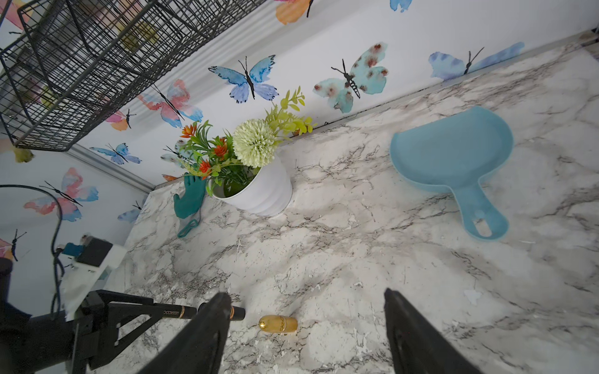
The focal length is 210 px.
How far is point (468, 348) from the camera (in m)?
0.213
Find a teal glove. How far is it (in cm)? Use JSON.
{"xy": [188, 205], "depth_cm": 57.8}
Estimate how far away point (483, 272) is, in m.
0.234
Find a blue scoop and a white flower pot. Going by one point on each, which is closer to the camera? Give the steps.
Blue scoop: at (450, 152), depth ≈ 30.4 cm
White flower pot: at (265, 198), depth ≈ 35.6 cm
Comparison: 30.4 < 35.6
Closer to the camera: blue scoop
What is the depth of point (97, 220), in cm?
68.0
